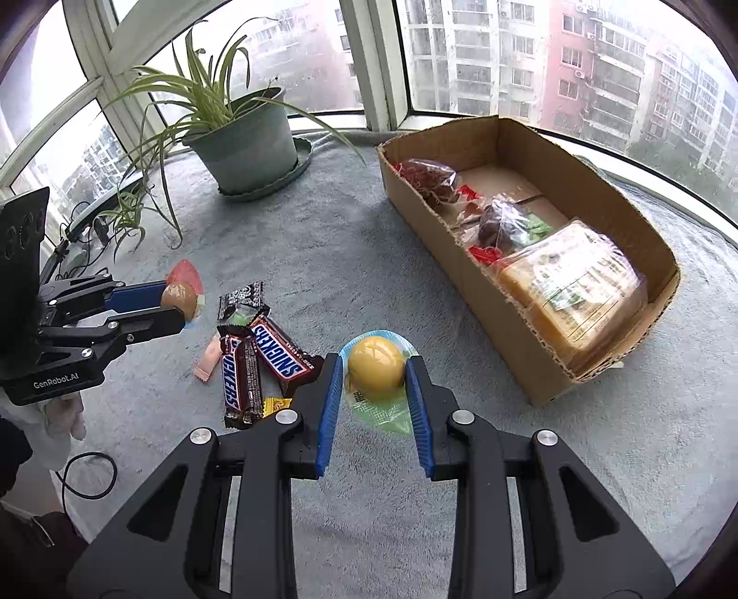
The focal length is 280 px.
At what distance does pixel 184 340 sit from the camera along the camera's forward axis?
235 millimetres

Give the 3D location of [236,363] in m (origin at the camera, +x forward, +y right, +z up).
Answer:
(0.181, -0.095, -0.051)

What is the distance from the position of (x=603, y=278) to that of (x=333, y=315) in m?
0.205

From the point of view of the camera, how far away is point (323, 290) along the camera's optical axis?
238 millimetres

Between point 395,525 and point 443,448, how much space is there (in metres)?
0.116

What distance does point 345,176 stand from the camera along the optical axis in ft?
1.081

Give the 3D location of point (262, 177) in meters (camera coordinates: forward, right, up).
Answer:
(0.324, -0.138, 0.146)

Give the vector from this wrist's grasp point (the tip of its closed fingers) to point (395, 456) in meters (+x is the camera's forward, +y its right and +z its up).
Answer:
(0.028, 0.014, -0.068)

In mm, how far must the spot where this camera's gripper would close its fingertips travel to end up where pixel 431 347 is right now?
78

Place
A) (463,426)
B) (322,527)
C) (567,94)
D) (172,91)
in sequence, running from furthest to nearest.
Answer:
(567,94) > (172,91) > (322,527) > (463,426)

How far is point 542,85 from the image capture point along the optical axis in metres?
0.245

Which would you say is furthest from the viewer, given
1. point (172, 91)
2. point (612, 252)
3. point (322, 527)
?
point (172, 91)

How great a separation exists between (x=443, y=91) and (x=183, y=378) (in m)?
0.467

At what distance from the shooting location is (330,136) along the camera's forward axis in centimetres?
38.2

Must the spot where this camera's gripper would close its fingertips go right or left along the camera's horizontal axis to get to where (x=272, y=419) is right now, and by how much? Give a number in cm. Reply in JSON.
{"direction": "left", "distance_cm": 3.1}

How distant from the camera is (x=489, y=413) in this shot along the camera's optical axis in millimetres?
161

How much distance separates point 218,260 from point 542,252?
31.5 centimetres

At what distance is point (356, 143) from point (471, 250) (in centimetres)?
26.0

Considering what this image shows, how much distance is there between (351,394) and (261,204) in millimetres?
289

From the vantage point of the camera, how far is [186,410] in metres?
0.194

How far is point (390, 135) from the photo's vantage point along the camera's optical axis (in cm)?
34.8

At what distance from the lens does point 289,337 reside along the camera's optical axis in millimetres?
206

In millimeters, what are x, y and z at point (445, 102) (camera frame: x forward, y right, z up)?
(332, 107, 272)

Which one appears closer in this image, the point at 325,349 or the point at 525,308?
the point at 525,308

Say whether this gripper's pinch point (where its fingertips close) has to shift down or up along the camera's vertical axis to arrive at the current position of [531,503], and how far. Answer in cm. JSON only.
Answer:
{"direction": "down", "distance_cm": 2.2}

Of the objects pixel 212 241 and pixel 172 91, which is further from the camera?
pixel 212 241
